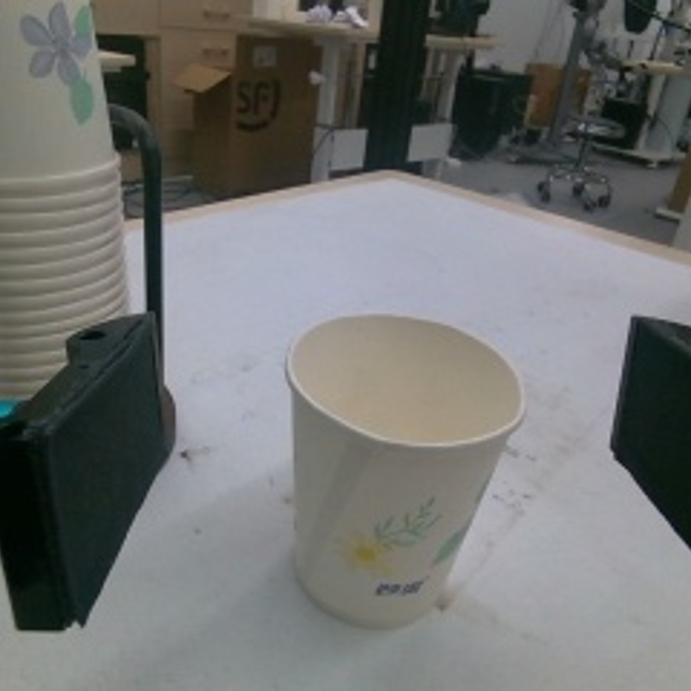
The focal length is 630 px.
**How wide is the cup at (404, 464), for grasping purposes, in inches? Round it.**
2 inches

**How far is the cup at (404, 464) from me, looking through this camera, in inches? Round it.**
6 inches

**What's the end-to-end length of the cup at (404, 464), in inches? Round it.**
4 inches

